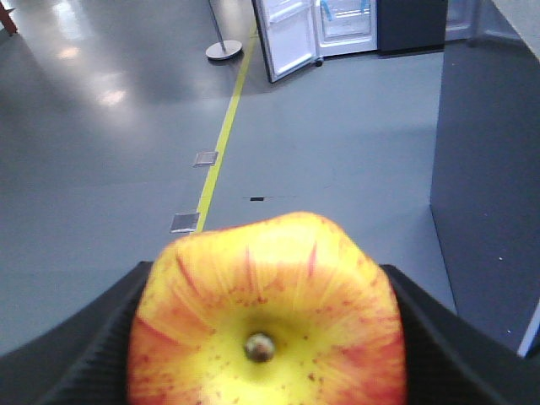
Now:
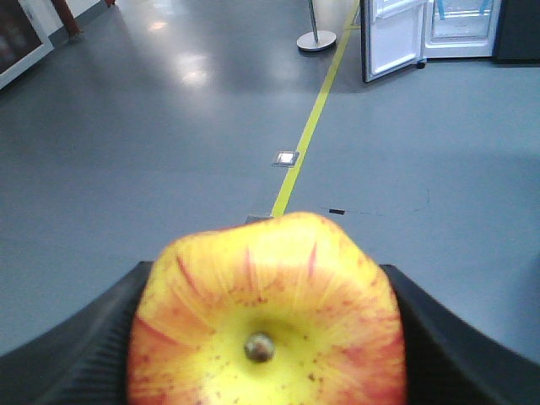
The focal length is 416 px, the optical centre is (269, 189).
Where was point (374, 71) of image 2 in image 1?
[277, 72]
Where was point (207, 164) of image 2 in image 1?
[130, 174]
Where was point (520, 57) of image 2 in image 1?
[400, 48]
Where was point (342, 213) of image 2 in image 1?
[262, 199]
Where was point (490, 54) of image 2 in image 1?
[375, 47]
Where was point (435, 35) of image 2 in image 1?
[327, 35]
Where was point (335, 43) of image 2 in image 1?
[241, 51]
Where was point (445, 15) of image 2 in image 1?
[332, 16]
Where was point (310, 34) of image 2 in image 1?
[218, 44]
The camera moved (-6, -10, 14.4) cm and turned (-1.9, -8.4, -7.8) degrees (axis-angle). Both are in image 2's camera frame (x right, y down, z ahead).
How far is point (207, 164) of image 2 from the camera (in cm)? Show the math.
Same point in image 1: (130, 174)
Lens distortion: small
Corrected for the turn = (130, 174) rotated by (1.9, 8.4, 7.8) degrees = (199, 147)
Parallax in y = 147 - 164 = -17 px
Pixels from centre = 147 - 189 = -42 px
Depth = (focal length × move down - pixels from centre × move ahead) / parallax = (416 × (-10) - (-42) × 14.4) / (-17) = (-4160 - (-604.8)) / (-17) = -3555.2 / (-17) = 209.1 cm
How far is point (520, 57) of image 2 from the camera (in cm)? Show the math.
Same point in image 1: (400, 48)
Lens distortion: small
Corrected for the turn = (400, 48) rotated by (1.9, 8.4, 7.8) degrees = (494, 48)
Parallax in x = 494 - 520 = -26 px
Pixels from centre = 494 - 269 = 225 px
Depth = (focal length × move right - pixels from centre × move ahead) / parallax = (416 × (-6) - 225 × 14.4) / (-26) = (-2496 - 3240) / (-26) = -5736 / (-26) = 220.6 cm
